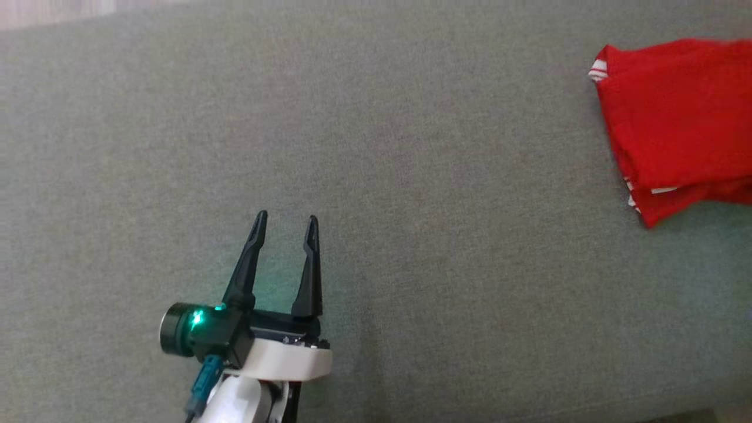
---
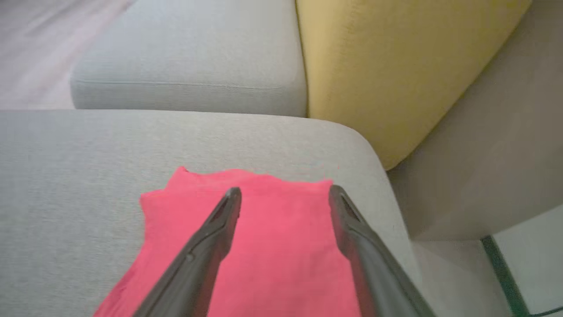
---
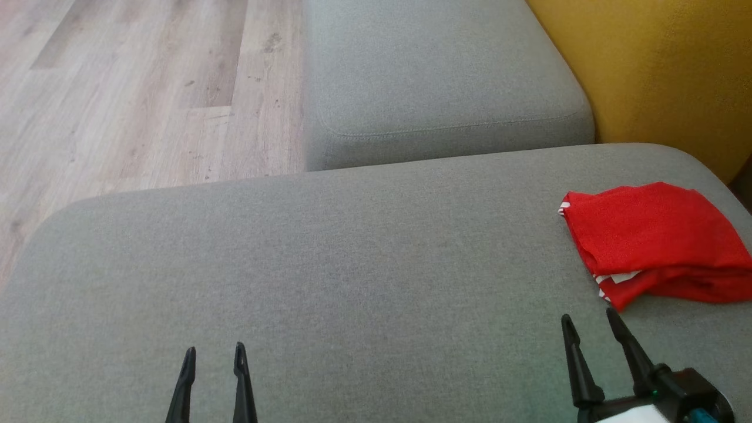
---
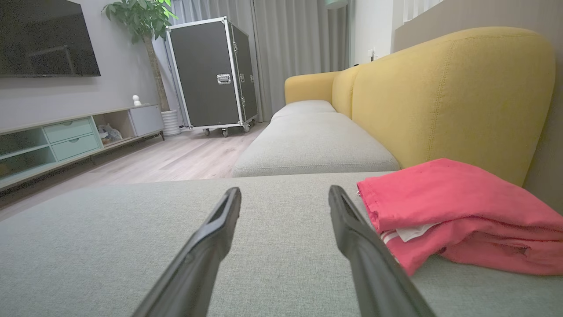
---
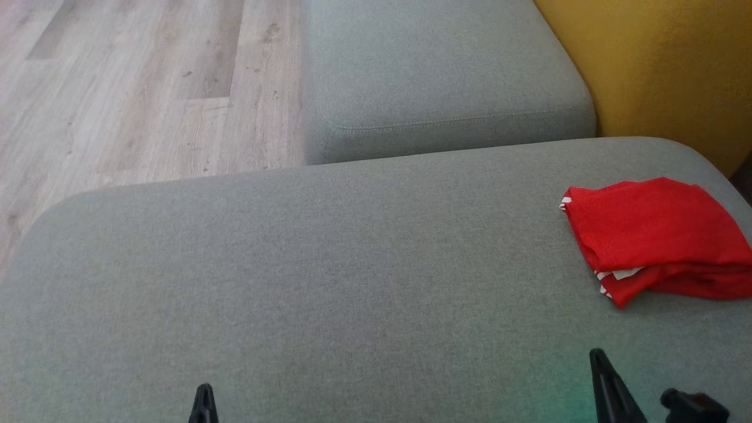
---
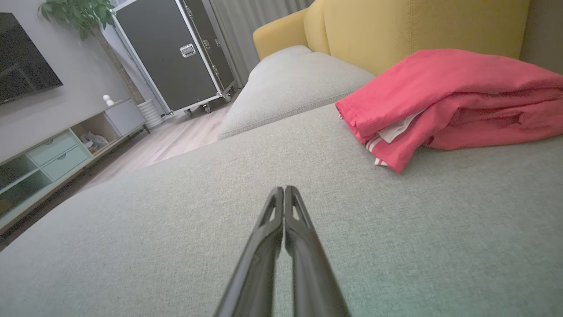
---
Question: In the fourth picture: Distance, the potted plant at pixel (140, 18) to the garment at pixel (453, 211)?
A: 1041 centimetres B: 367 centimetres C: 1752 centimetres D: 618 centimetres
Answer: B

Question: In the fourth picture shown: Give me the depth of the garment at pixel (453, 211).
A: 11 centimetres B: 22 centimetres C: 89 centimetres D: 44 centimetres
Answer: B

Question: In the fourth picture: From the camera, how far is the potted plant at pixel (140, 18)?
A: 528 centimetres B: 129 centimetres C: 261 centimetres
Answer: C

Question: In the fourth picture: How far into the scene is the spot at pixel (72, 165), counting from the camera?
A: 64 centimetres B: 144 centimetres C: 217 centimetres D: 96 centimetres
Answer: C

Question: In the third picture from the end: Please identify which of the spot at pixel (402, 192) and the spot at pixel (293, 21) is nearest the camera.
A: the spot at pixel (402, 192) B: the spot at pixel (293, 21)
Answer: A

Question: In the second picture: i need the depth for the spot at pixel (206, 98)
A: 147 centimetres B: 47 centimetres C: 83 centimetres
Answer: B

